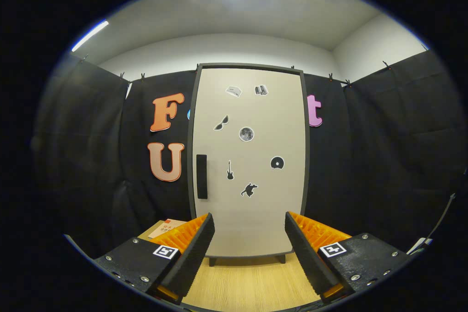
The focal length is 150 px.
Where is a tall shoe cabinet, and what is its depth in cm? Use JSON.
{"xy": [248, 115], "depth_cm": 42.7}
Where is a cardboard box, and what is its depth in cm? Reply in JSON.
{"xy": [165, 227], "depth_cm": 58.1}
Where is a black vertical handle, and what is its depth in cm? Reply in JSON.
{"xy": [202, 177], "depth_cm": 40.1}
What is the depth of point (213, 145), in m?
0.417
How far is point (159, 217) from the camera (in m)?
0.896
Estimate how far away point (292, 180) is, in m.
0.439
